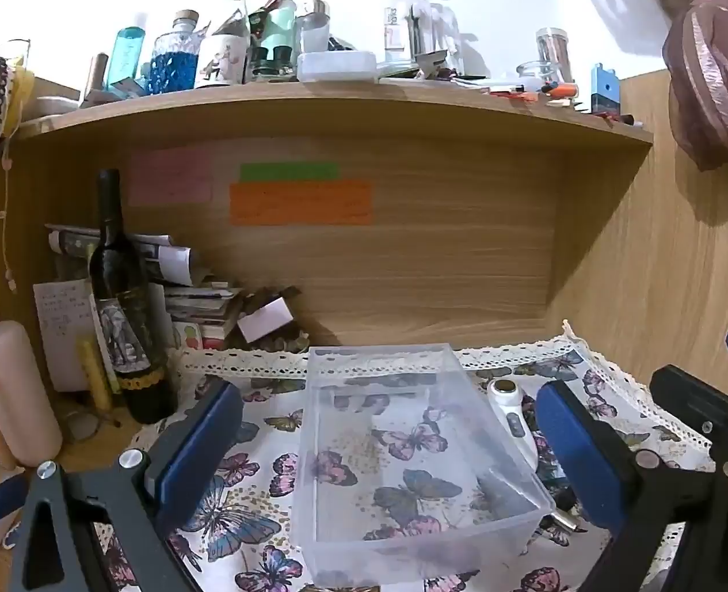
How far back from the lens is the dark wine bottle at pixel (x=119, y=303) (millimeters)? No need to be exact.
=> Relative to the camera, the dark wine bottle at pixel (x=119, y=303) sits at a depth of 309 millimeters.
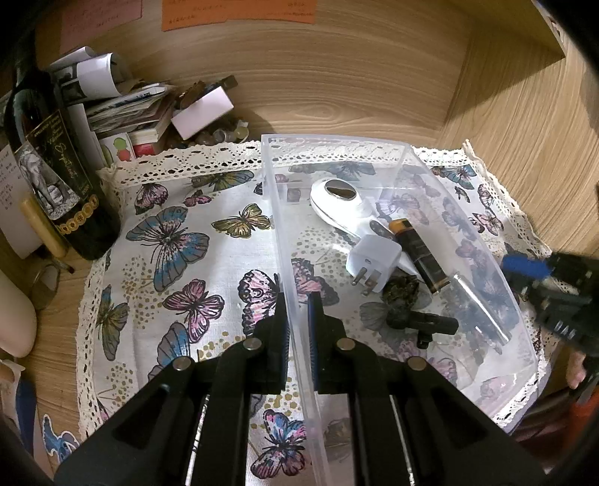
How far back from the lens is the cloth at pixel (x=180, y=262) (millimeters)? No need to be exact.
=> Relative to the camera, the cloth at pixel (x=180, y=262) sits at a depth of 185 millimeters.
